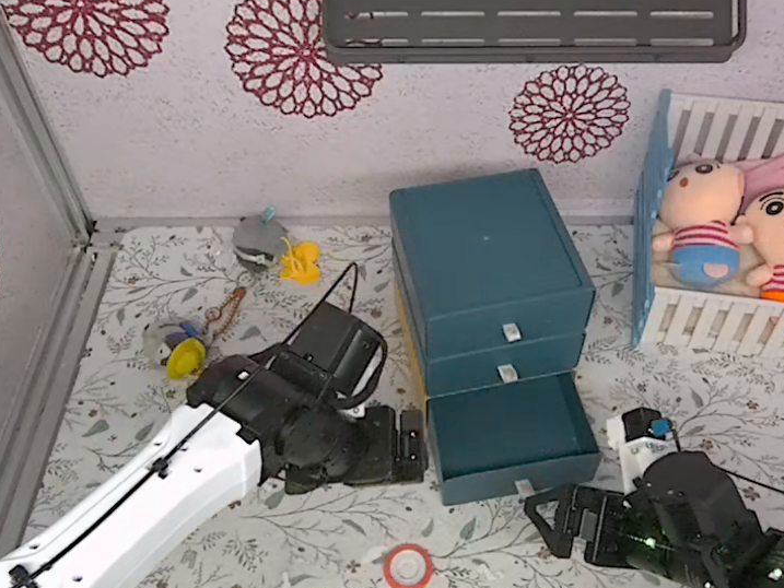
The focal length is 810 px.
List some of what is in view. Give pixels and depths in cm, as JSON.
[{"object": "grey shark toy", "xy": [258, 242], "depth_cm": 114.6}, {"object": "yellow duck toy", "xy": [302, 265], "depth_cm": 116.7}, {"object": "white blue toy crib", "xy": [761, 228], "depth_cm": 104.3}, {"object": "pink plush doll", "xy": [702, 202], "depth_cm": 107.4}, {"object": "yellow blue toy rattle", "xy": [222, 324], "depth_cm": 111.7}]
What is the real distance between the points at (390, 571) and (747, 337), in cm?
54.5
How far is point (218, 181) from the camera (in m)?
1.216
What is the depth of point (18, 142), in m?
1.123
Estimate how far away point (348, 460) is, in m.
0.695
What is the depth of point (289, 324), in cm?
112.3
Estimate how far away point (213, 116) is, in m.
1.138
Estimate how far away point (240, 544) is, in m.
0.919
